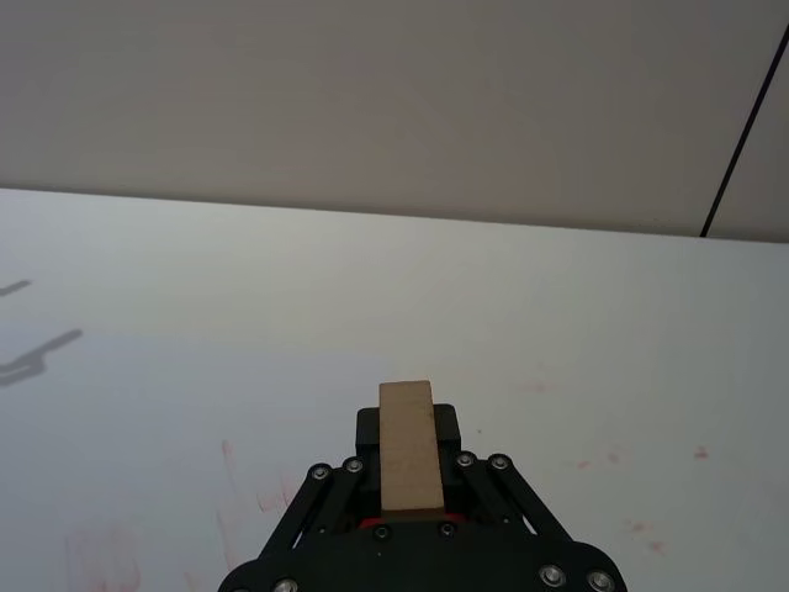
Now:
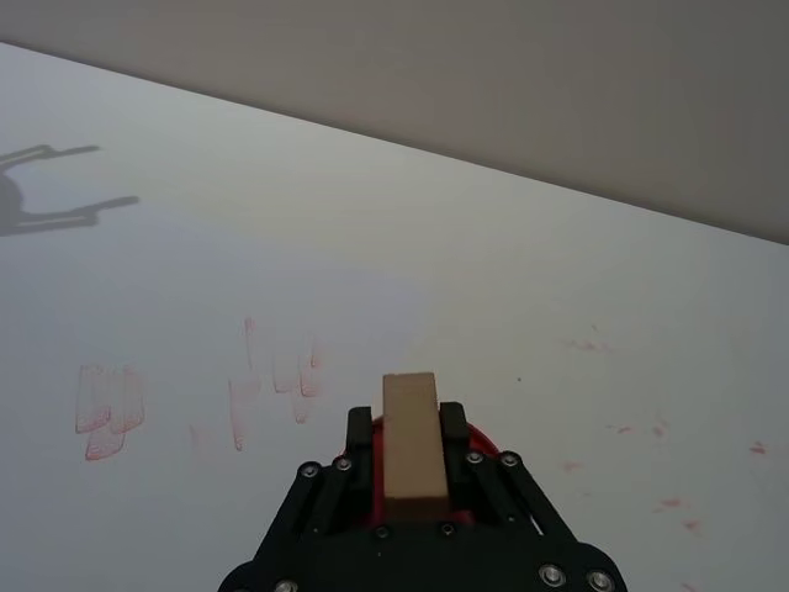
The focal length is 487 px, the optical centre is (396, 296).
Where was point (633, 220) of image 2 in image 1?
[556, 246]
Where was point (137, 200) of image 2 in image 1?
[81, 333]
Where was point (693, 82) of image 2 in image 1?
[581, 116]
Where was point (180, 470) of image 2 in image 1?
out of view
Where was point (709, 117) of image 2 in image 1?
[602, 143]
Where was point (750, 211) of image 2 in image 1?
[655, 216]
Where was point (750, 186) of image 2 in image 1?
[650, 195]
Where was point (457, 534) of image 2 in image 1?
on the gripper
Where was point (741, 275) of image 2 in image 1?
[659, 281]
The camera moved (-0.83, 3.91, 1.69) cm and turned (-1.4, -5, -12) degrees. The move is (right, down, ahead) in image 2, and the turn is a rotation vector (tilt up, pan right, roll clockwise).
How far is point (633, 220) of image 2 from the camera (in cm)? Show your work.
Match in image 1: (556, 246)
Lens distortion: small
With the camera's turn undone = (556, 246) rotated by (1.4, 5, 12) degrees = (613, 272)
Shift in y = 272 - 220 = 52 px
Pixels from centre = 272 - 296 = -24 px
Depth = (focal length × move down - pixels from centre × move ahead) / shift = (487 × 3.91 - (-24) × 1.69) / 52 = (1904.17 - (-40.56)) / 52 = 1944.73 / 52 = 37.4 cm
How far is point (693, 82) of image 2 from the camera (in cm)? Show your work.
Match in image 1: (581, 116)
Lens distortion: small
With the camera's turn undone = (581, 116) rotated by (1.4, 5, 12) degrees = (670, 144)
Shift in y = 144 - 82 = 62 px
Pixels from centre = 144 - 296 = -152 px
Depth = (focal length × move down - pixels from centre × move ahead) / shift = (487 × 3.91 - (-152) × 1.69) / 62 = (1904.17 - (-256.88)) / 62 = 2161.05 / 62 = 34.9 cm
